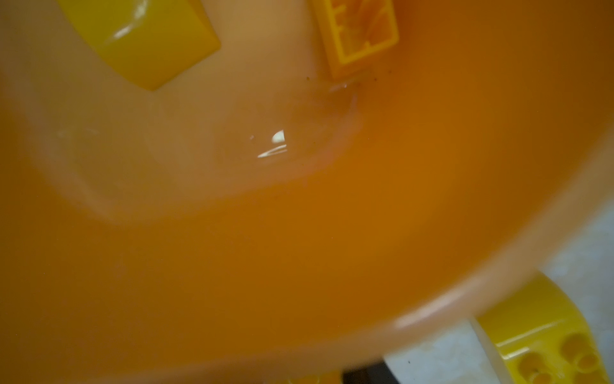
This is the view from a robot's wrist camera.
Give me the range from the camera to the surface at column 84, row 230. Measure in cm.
I'd estimate 8.1 cm.
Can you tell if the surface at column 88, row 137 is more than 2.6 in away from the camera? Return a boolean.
True
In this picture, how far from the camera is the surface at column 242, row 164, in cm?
Looks like 8.6 cm.
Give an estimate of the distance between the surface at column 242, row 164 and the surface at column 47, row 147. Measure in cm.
It comes to 7.9 cm.
